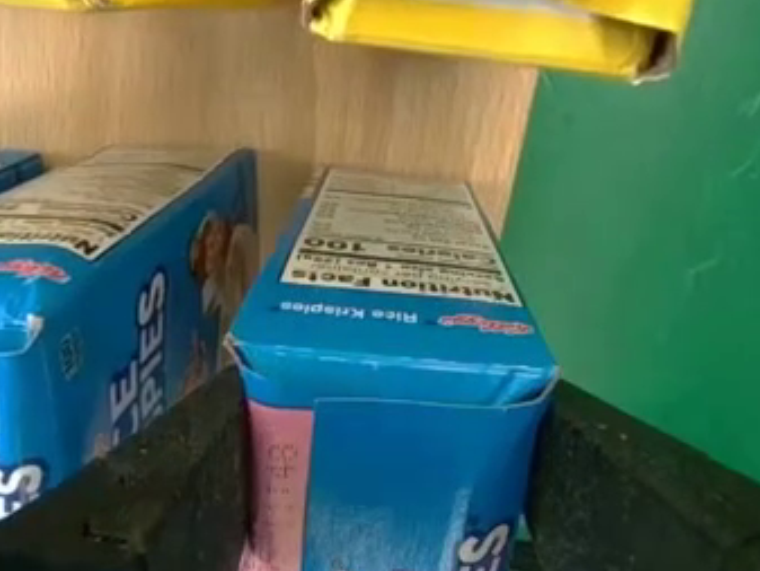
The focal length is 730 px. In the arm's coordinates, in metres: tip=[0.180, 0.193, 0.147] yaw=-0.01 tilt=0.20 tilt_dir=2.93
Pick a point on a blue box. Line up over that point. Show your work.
Blue box: pixel (382, 375)
Spot straight below the gripper: (385, 395)
Gap right in the picture ≈ 0.001 m
Gap up in the picture ≈ 0.012 m
Picture right, in the arm's axes = (cos(yaw), sin(yaw)) = (cos(-0.01), sin(-0.01)) = (1.000, -0.010)
Picture up, in the arm's axes = (-sin(yaw), cos(yaw)) = (0.010, 1.000)
Move = gap right * picture right + gap up * picture up = 0.001 * (1.000, -0.010) + 0.012 * (0.010, 1.000) = (0.001, 0.012) m
Target = tip + move = (0.180, 0.193) + (0.001, 0.012) = (0.181, 0.205) m
Length of the move = sqrt(0.001^2 + 0.012^2) = 0.012 m
Already lined up (within 0.02 m)? 0.012 < 0.02, so yes
